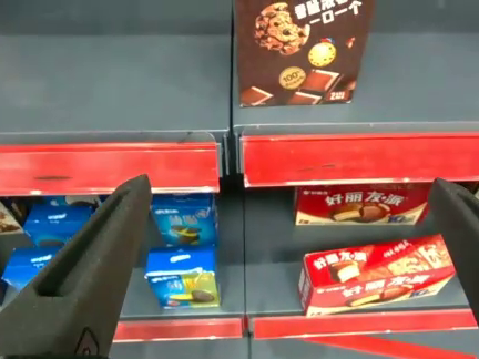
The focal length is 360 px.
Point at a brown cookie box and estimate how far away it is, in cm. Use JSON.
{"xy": [292, 75], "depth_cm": 28.5}
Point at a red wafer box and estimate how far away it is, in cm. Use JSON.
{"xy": [365, 276], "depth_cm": 54.5}
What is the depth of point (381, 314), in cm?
61.5
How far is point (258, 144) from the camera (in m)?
0.291
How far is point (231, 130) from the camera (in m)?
0.291
